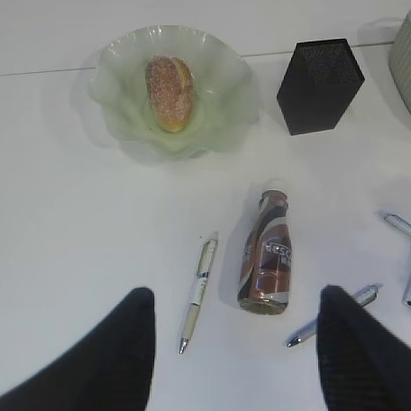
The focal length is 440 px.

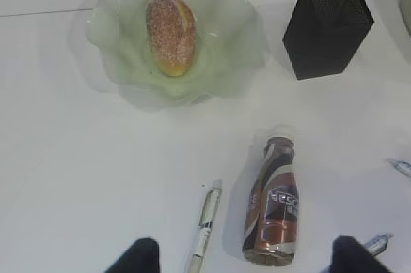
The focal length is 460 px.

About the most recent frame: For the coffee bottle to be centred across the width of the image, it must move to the left.
